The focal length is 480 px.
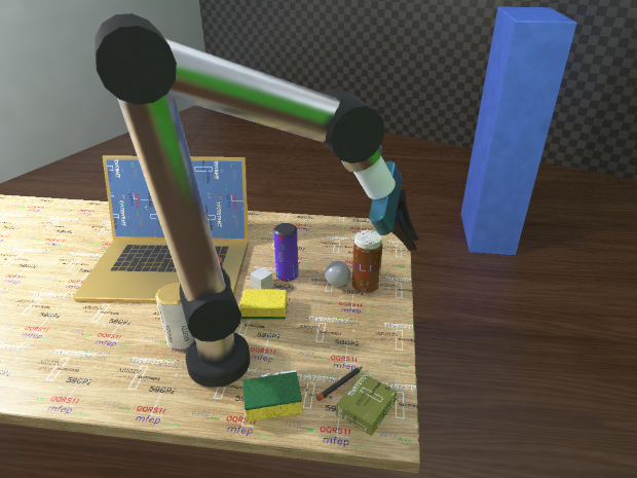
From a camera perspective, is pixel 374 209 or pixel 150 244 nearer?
pixel 374 209

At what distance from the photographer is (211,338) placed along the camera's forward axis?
82.4 cm

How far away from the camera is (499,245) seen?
2291mm

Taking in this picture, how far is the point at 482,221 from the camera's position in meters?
2.236

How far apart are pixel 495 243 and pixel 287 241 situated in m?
1.514

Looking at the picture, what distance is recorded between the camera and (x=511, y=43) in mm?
1819

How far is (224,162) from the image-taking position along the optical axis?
3.949 feet

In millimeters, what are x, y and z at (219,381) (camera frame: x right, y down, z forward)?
(-178, 256, 871)

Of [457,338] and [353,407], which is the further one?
[457,338]

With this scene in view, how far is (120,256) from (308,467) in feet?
2.636

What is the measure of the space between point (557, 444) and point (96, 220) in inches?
59.97

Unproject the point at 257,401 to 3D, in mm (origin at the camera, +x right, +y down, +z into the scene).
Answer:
(-102, 272, 811)

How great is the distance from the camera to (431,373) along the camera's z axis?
170.7 cm

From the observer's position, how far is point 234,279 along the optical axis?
1.131 metres

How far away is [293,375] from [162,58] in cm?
55.4

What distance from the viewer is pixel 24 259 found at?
1.222 m

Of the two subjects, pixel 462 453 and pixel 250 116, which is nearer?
pixel 250 116
